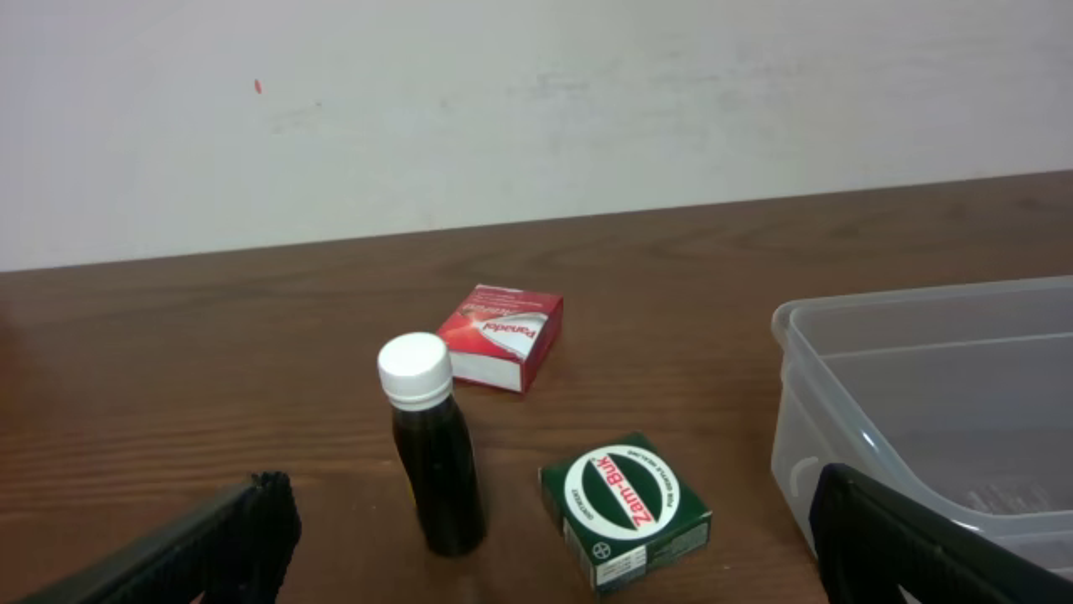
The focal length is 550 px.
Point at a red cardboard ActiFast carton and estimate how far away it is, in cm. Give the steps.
Location: (500, 329)
Opposite edges: (445, 323), (548, 345)
Size in pixels = √((548 - 445)² + (345 - 323)²) = 105 px
Actual size ≈ 7.5 cm
Depth = focal length · actual size / size in pixels = 550 · 7.5 / 105 = 39.3 cm
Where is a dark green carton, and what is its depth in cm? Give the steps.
Location: (631, 517)
Opposite edges: (595, 448), (658, 566)
Size in pixels = √((658 - 595)² + (566 - 448)²) = 134 px
Actual size ≈ 6.3 cm
Depth = focal length · actual size / size in pixels = 550 · 6.3 / 134 = 25.9 cm
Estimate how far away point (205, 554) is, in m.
0.072
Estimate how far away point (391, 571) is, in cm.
26.4
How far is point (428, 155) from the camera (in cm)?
56.7
